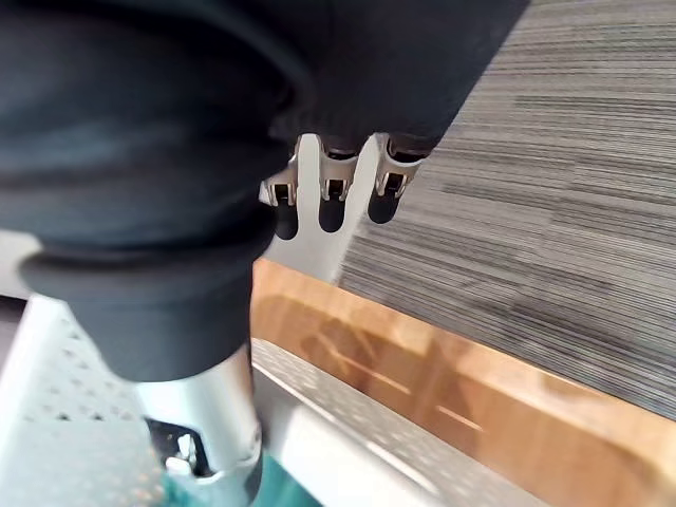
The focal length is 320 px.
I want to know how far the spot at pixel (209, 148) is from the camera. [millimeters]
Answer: 45 mm
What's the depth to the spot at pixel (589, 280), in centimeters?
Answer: 48 cm
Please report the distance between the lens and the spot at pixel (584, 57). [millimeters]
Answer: 572 mm
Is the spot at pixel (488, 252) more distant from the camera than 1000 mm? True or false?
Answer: false
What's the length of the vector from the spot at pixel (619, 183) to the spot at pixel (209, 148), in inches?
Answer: 26 in
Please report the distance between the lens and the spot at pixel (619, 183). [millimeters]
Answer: 496 mm
